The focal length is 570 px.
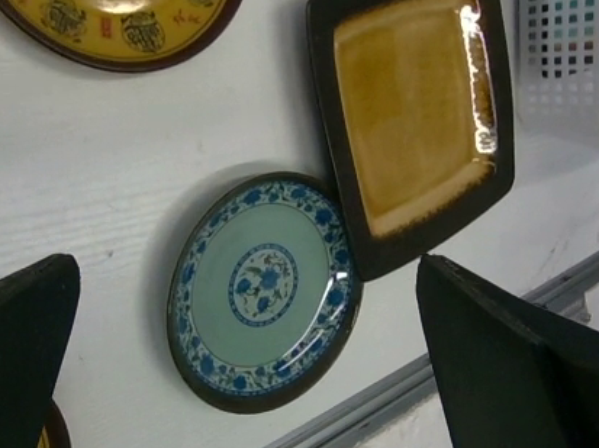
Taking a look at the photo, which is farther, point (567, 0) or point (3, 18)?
point (567, 0)

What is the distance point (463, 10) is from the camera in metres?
0.42

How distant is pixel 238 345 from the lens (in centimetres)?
35.1

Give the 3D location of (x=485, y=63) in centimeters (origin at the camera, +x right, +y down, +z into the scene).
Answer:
(14.3, -12.4, 44.0)

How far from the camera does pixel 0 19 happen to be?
0.790 feet

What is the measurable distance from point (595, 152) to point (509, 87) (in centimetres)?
22.9

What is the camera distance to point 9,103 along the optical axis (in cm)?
24.9

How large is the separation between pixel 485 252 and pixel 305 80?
25.5cm

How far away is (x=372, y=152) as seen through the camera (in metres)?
0.39

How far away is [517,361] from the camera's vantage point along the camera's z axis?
0.309ft

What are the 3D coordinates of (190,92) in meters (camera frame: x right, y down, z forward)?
(-0.060, -0.073, 0.307)

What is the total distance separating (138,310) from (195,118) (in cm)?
11.1

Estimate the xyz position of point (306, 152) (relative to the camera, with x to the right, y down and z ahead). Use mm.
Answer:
(4, -46, 366)

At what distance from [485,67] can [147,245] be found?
29.6cm

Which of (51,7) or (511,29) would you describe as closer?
(51,7)

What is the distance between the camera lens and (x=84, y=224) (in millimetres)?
281

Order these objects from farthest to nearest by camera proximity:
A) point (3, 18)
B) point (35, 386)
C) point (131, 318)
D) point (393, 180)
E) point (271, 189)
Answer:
point (393, 180) → point (271, 189) → point (131, 318) → point (3, 18) → point (35, 386)

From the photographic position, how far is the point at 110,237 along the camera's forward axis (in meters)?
0.29

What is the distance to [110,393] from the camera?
0.31m

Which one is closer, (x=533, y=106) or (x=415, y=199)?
(x=415, y=199)

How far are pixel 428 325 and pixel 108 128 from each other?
203mm

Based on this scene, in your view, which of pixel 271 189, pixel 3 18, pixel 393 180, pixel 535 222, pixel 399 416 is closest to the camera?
pixel 3 18

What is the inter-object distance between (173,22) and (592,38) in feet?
1.03
